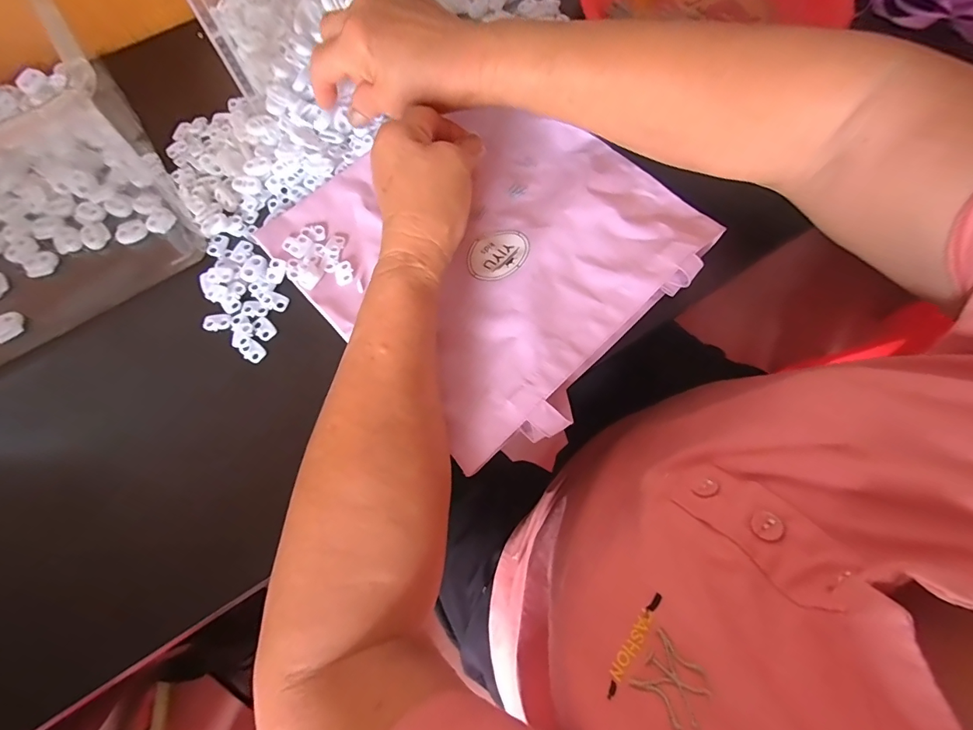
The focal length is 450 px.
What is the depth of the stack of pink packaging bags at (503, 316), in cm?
33.8
